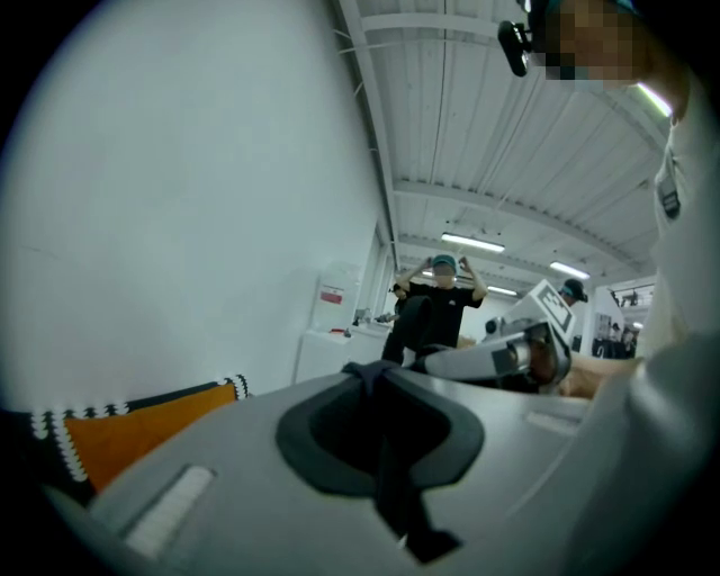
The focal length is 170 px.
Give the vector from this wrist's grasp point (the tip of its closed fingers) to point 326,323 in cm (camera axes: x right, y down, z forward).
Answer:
(-29.3, 22.4, 112.3)

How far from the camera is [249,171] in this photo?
568mm

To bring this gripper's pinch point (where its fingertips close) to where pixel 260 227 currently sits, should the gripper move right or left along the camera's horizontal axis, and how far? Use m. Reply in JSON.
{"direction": "left", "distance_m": 0.514}

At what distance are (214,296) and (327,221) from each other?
1.022 metres

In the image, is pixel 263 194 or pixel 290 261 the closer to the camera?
pixel 263 194

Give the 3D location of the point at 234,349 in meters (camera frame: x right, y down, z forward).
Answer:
(-0.632, 0.306, 0.678)

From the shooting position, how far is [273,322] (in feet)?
3.096

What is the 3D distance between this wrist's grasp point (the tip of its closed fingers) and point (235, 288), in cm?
80.6

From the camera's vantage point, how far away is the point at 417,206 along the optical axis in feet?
9.998

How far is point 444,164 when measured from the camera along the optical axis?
192.0cm

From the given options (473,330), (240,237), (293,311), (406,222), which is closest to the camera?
(240,237)

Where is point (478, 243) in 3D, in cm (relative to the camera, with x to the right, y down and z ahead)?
(226.6, -85.5, 297.5)

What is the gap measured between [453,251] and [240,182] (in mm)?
4605

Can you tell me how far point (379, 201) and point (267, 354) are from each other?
114.23 inches

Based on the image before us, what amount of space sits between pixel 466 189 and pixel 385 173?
51.67 inches

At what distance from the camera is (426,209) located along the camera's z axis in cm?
306.0

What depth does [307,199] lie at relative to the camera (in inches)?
39.89

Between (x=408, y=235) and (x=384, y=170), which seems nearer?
(x=384, y=170)

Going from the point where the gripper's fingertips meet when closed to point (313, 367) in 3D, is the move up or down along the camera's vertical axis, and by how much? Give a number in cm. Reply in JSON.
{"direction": "down", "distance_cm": 52.5}

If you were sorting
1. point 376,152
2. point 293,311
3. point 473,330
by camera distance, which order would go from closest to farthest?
point 293,311 → point 376,152 → point 473,330

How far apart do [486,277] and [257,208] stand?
594.4 cm

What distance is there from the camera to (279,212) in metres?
0.816

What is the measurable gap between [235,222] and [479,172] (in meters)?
2.784

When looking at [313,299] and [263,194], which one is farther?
[313,299]

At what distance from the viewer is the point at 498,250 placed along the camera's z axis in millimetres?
2940

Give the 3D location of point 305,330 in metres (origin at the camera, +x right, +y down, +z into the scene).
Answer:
(-0.490, 0.362, 1.330)

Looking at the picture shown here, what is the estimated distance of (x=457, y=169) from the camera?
192.5 centimetres
